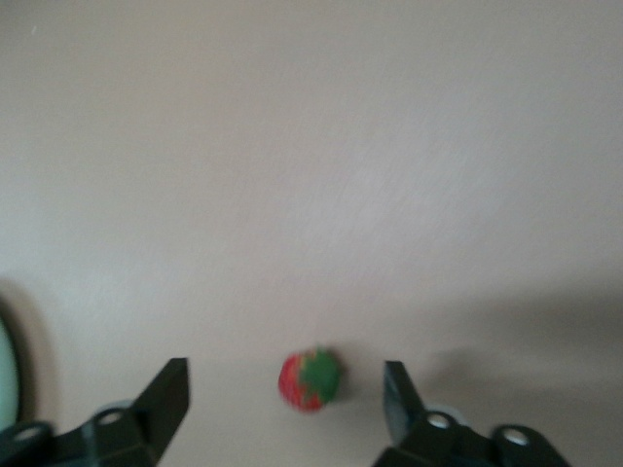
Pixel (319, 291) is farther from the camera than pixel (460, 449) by 114 mm.
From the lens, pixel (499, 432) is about 101 mm away.
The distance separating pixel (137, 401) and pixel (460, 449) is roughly 98 mm.
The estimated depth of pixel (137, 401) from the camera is 120 mm.
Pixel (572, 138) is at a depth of 163 mm.
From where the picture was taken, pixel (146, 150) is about 277 mm away.
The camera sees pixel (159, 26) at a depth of 274 mm.
